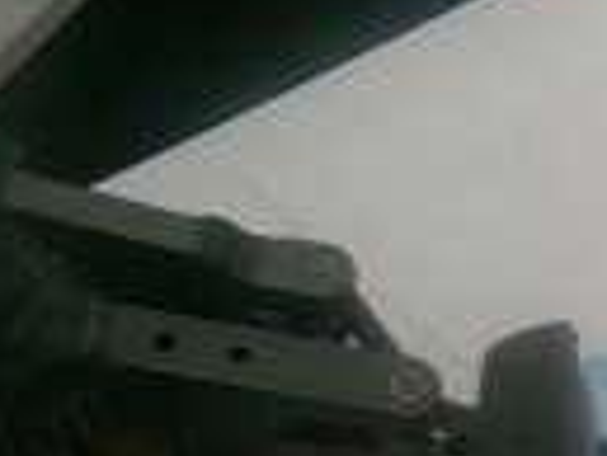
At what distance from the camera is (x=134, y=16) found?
26.38 inches

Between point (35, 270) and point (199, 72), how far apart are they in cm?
56.5

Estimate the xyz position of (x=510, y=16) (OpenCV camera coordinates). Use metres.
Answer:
(0.104, -0.105, 0.513)

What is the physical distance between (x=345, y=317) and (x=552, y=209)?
0.216 meters

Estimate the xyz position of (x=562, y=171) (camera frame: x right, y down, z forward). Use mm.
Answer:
(94, -21, 368)

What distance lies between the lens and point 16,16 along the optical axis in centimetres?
9.9

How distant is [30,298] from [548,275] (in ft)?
0.696

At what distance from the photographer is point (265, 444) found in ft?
0.482

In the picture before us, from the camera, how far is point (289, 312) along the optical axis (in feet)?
0.489

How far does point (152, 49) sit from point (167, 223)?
0.543 m

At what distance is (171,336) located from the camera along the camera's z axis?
14.2cm

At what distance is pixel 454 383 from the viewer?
0.292 m

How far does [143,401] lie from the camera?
14.4 centimetres

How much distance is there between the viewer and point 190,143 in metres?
0.518

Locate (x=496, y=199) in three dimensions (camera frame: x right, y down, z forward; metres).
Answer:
(0.070, -0.011, 0.370)

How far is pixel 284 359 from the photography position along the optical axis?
0.140 m

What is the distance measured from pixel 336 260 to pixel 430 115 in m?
0.307
